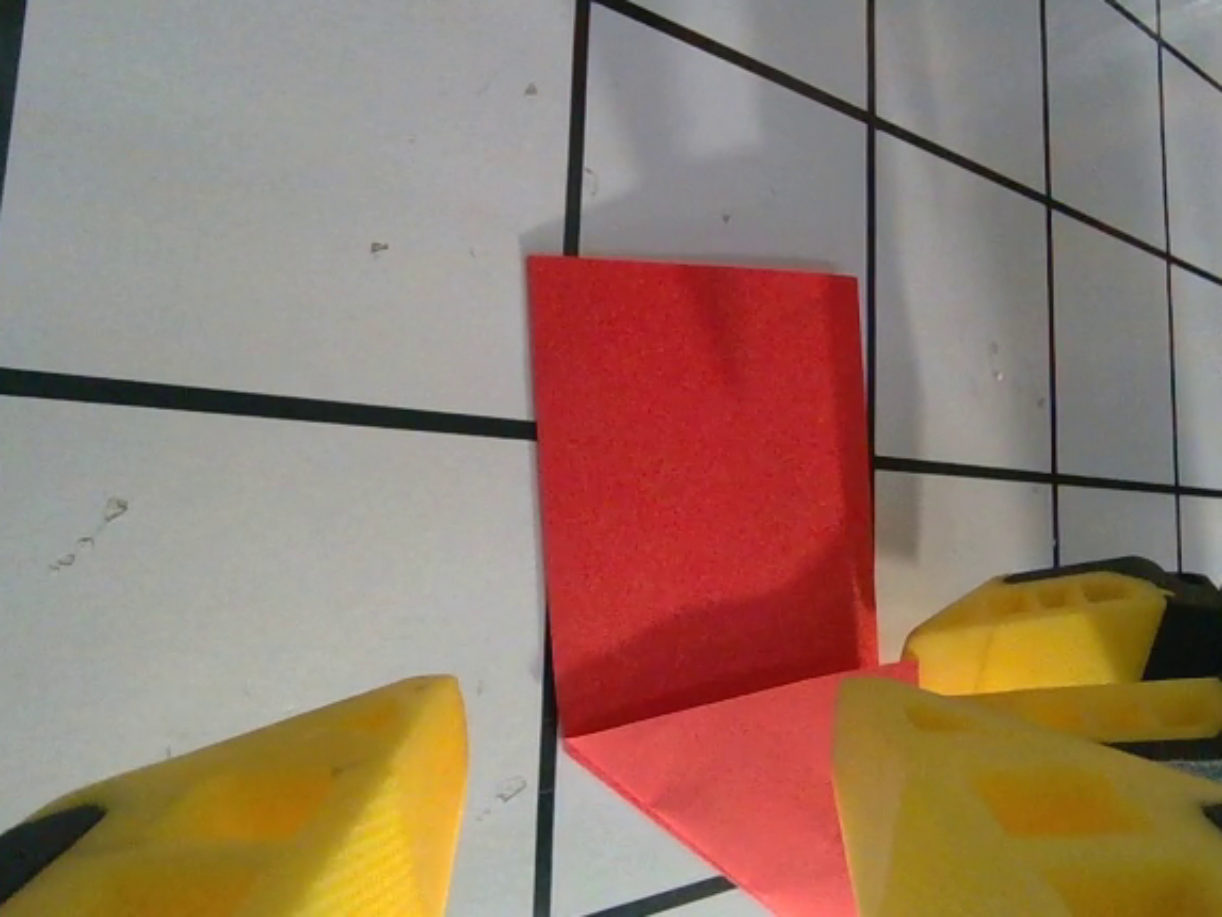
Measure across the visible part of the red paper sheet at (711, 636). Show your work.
Actual span ≈ 13.8 cm
Edge pixels: (692, 267), (723, 868)
Span in pixels = √((723 − 692)² + (868 − 267)²) = 602 px
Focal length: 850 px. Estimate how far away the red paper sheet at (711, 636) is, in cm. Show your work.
Distance from the camera = focal length × actual span / span in pixels = 850 × 13.8 / 602 = 19.5 cm
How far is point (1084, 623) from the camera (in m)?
0.20
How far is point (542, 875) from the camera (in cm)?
16.6
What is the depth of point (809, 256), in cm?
22.5
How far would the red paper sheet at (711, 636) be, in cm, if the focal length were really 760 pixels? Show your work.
Distance from the camera = focal length × actual span / span in pixels = 760 × 13.8 / 602 = 17.4 cm
